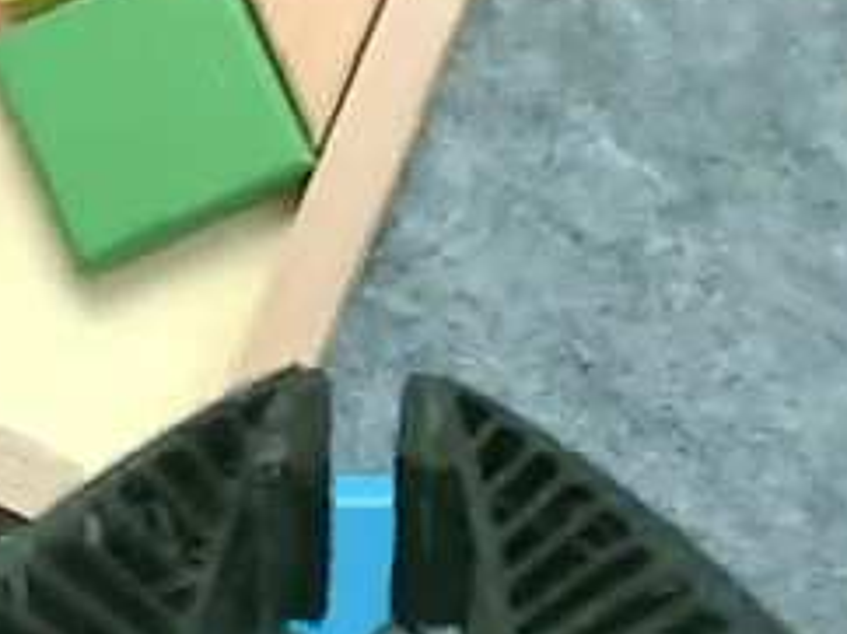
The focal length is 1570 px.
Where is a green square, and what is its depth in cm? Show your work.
Position in the image: (148, 99)
Edges: (32, 160), (271, 52)
Span in pixels = √((271 − 32)² + (160 − 52)²) = 262 px
Real span ≈ 3.5 cm
Depth = focal length × real span ÷ span in pixels = 1570 × 3.5 ÷ 262 = 21.0 cm
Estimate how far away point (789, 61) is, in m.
0.220
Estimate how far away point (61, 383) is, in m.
0.215
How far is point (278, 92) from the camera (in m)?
0.213
